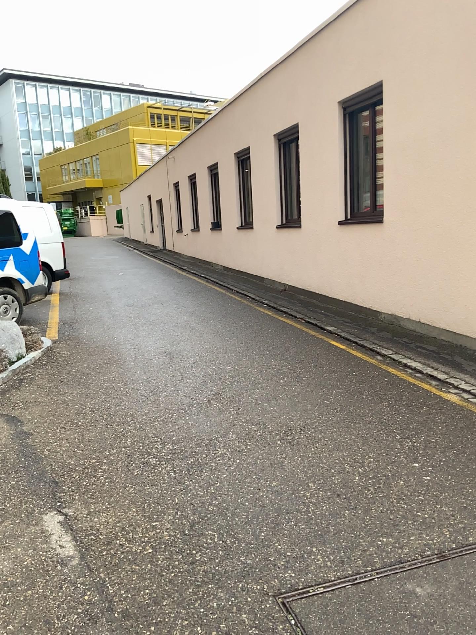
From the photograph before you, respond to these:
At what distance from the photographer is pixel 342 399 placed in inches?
173

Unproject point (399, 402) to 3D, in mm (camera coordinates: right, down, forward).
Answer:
(1336, 752, 4344)

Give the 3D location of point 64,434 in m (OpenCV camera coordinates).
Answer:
(-1.23, 0.88, 3.77)

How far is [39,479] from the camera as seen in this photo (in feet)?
10.3

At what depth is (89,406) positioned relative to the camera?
429cm

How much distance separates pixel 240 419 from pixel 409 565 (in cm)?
185

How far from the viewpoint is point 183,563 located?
238cm

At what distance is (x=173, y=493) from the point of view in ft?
9.72

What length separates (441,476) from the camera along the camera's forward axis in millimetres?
3107

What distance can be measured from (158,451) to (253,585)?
140 cm

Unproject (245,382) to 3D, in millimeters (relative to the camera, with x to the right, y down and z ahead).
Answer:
(77, 652, 4809)

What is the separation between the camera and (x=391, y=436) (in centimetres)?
365

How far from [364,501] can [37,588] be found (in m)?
1.66

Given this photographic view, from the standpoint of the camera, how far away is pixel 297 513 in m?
2.75

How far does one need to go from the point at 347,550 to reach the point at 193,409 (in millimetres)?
1993

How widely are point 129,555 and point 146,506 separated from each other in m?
0.41

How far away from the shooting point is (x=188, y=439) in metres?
3.67
